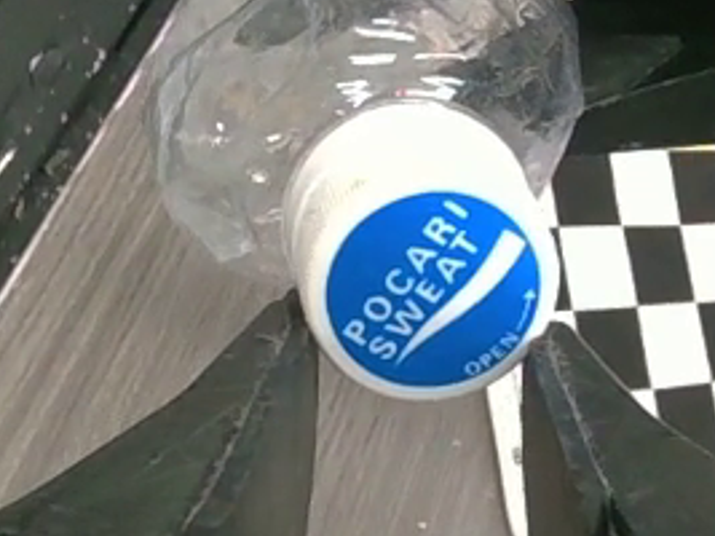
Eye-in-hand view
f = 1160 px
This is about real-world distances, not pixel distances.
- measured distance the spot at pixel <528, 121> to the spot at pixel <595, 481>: 3.4 inches
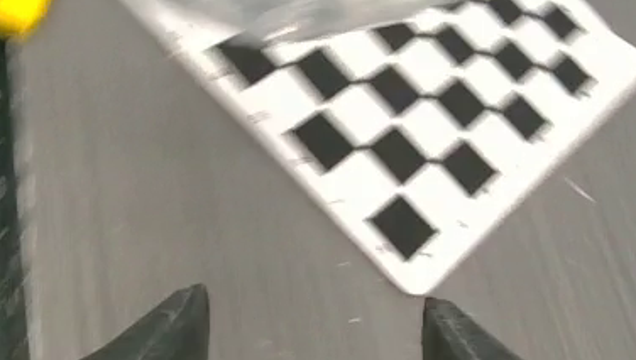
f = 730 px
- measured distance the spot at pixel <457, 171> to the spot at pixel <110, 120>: 8.9 inches
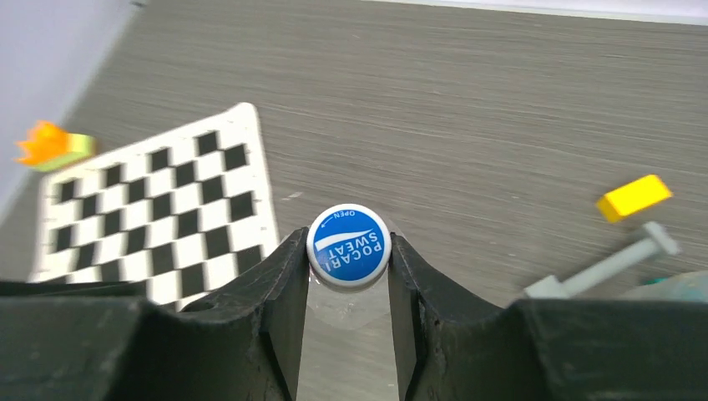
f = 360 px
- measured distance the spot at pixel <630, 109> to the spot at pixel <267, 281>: 18.5 inches
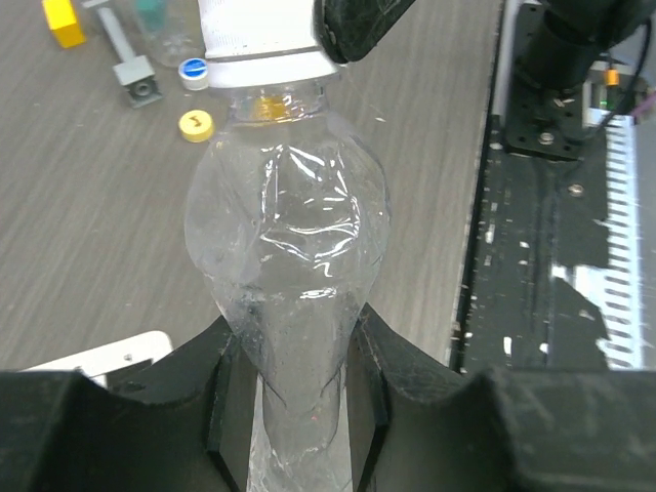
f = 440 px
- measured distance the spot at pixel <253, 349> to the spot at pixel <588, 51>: 16.7 inches
